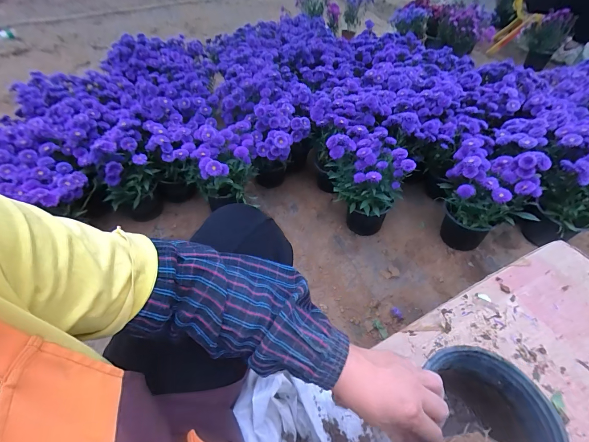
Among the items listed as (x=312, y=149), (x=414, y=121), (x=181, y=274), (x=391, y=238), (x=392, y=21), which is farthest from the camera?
(x=392, y=21)

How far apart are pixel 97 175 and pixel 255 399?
75.4 centimetres

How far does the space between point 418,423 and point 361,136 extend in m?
0.767

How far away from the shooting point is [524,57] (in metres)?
2.124

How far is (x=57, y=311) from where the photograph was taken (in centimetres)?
21.8

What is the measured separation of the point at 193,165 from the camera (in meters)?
0.907

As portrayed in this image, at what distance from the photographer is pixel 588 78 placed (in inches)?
45.39

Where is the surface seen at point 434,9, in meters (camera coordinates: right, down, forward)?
(0.991, -1.503, 2.110)

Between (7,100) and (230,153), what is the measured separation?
6.216ft

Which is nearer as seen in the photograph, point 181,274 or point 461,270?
point 181,274

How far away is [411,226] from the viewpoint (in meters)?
1.057

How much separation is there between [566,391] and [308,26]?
2103 mm

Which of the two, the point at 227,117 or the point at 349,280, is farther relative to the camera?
the point at 227,117

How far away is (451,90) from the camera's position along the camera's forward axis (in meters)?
1.023

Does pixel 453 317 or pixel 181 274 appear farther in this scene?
pixel 453 317

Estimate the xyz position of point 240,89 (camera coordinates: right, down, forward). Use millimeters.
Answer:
(-202, -496, 1121)

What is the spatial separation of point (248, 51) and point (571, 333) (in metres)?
1.538

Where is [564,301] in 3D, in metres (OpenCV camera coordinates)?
(0.520, 0.156, 0.574)

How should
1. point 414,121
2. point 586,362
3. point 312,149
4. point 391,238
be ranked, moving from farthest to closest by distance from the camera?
1. point 312,149
2. point 391,238
3. point 414,121
4. point 586,362

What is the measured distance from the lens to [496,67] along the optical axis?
1.183 m

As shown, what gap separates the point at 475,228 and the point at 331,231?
0.429 meters

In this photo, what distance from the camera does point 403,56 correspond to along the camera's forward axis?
1.349 metres

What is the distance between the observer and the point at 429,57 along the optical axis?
141.9cm
